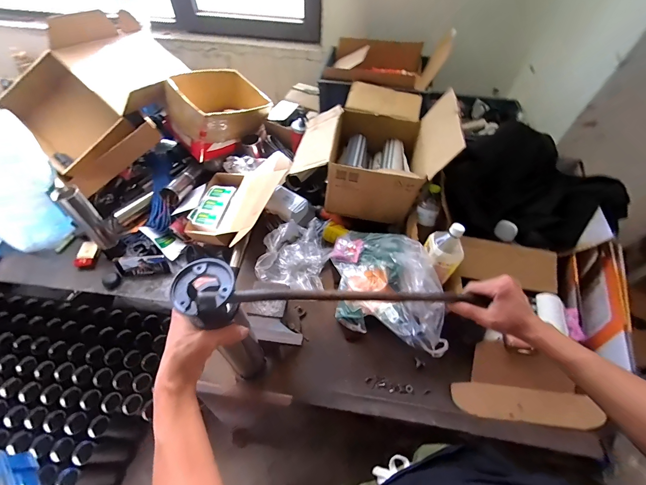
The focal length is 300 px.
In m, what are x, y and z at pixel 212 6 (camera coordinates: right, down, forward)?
(-0.501, -1.077, 1.371)

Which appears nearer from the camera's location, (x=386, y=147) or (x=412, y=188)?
(x=412, y=188)

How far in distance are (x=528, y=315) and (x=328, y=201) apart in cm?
61.5

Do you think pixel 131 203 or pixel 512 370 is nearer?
pixel 512 370

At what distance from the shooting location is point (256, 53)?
4.612ft

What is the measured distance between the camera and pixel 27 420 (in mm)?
1085

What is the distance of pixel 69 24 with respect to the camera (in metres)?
1.096

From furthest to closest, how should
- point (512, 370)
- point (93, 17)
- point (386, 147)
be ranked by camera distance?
point (93, 17)
point (386, 147)
point (512, 370)

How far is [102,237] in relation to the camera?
1.012 m

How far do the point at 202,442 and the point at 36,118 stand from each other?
1.387 meters

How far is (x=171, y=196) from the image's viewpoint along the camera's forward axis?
110.0 centimetres

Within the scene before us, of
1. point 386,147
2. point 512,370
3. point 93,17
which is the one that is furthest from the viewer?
point 93,17

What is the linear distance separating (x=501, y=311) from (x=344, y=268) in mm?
472

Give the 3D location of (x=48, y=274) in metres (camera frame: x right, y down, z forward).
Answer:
(-0.950, 0.110, 1.045)

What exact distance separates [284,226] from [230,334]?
55.0cm

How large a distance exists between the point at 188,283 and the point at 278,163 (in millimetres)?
725

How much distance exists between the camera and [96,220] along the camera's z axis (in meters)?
0.974

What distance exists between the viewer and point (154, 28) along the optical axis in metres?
1.448

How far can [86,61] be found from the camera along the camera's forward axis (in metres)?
1.117

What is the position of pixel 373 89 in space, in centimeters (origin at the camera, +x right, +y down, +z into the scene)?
(17.3, -52.2, 102.8)

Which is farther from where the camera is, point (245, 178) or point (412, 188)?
point (245, 178)

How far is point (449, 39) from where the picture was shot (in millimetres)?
1003

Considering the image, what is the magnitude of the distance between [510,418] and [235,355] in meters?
0.686
